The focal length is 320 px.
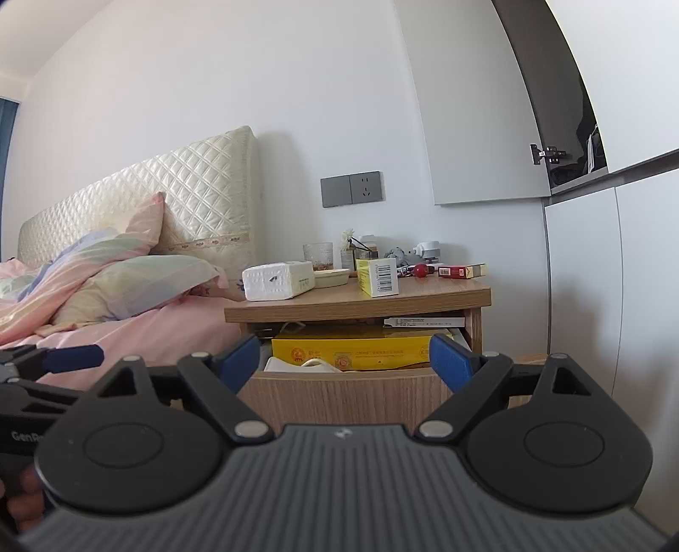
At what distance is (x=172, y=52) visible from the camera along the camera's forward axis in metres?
0.971

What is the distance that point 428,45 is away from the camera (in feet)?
2.555

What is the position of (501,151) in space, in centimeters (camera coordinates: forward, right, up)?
(76.4, 44.0, 31.4)

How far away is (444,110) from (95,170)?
4.812ft

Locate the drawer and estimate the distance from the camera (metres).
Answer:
(352, 389), 0.229 metres

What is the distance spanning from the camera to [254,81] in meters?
0.918

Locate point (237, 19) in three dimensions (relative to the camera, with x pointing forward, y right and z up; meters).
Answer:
(0.910, -0.418, 0.963)

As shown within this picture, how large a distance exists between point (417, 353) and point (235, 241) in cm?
57.7

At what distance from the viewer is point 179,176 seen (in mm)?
845

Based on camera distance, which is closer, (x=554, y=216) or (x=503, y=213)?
(x=554, y=216)

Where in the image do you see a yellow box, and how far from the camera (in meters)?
(352,350), 0.454 meters

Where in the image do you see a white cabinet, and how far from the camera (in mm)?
(594,276), 522 mm

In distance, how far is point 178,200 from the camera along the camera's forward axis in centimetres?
84.2

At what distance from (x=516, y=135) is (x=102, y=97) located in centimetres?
180.3

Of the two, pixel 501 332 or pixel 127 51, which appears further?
pixel 127 51

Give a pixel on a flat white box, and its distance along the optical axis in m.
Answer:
(419,322), 0.485 m

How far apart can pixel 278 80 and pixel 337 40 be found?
0.786ft

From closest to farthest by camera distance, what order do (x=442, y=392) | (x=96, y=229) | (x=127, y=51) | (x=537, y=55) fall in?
(x=442, y=392) → (x=537, y=55) → (x=96, y=229) → (x=127, y=51)

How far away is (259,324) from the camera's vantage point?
51.8 centimetres

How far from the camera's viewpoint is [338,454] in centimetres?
5.0

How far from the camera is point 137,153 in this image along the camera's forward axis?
3.338ft
